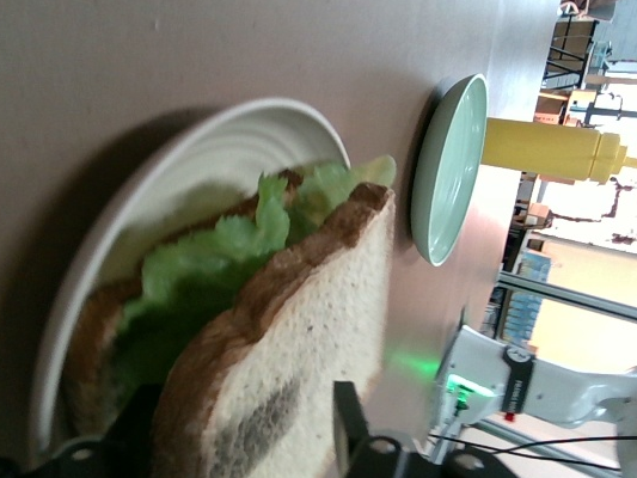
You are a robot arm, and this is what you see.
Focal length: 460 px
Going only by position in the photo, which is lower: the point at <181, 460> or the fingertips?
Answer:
The point at <181, 460>.
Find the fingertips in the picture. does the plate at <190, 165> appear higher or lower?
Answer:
Higher.
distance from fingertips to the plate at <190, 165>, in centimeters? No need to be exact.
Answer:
About 9 cm.
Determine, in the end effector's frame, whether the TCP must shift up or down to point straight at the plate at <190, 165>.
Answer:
Up.
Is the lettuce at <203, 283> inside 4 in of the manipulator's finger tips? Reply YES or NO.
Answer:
YES.
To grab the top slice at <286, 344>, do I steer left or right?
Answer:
Right.
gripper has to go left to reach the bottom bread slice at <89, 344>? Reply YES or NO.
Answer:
YES.
